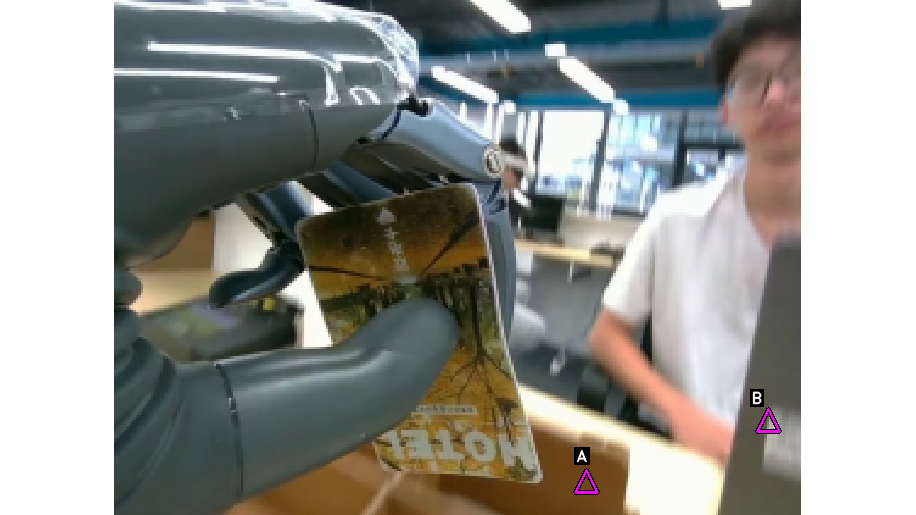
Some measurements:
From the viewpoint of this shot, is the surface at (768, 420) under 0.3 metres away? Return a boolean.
True
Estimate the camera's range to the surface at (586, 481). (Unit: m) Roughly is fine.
0.19
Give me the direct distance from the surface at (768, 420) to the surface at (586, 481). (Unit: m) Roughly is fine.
0.09
